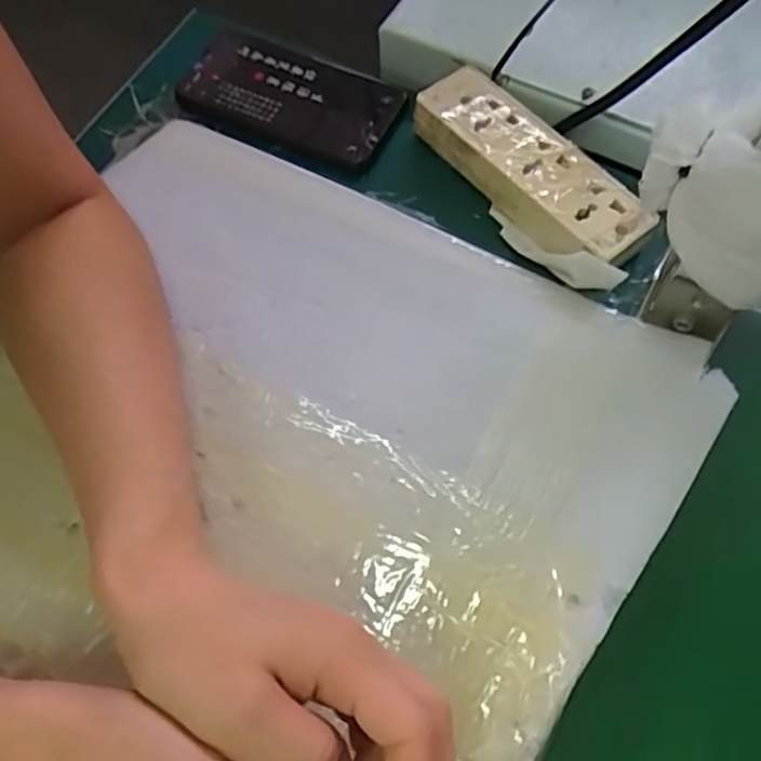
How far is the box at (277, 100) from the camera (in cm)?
46.8
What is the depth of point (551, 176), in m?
0.40
